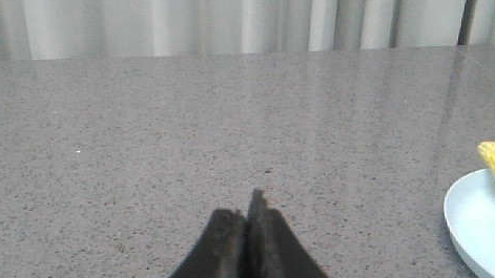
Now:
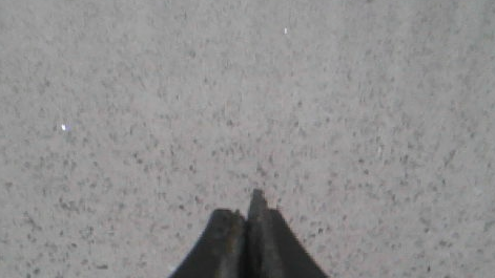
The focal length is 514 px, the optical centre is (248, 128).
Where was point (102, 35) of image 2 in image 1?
[42, 234]
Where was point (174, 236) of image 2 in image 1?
out of view
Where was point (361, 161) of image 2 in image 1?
out of view
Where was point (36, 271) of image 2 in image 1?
out of view
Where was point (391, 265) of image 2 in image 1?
out of view
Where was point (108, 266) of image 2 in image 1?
out of view
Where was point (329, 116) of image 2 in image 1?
out of view
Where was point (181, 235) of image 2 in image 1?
out of view
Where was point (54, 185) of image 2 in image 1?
out of view
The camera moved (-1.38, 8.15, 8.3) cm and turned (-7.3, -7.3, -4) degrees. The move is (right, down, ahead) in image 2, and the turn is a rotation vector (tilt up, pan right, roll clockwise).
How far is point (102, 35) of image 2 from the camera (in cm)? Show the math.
Same point in image 1: (42, 234)
Lens distortion: small
With the camera's turn undone = (42, 234) rotated by (7.3, 7.3, 4) degrees = (113, 153)
Disparity in y = 153 − 35 = 118 px
Pixels from centre = 153 − 128 = 25 px
Depth = (focal length × move down − pixels from centre × move ahead) ÷ disparity = (514 × 8.15 − 25 × 8.3) ÷ 118 = (4189.1 − 207.5) ÷ 118 = 3981.6 ÷ 118 = 33.7 cm
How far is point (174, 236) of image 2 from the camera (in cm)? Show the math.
Same point in image 1: out of view, so can't triangulate
Depth ≈ 19.3 cm
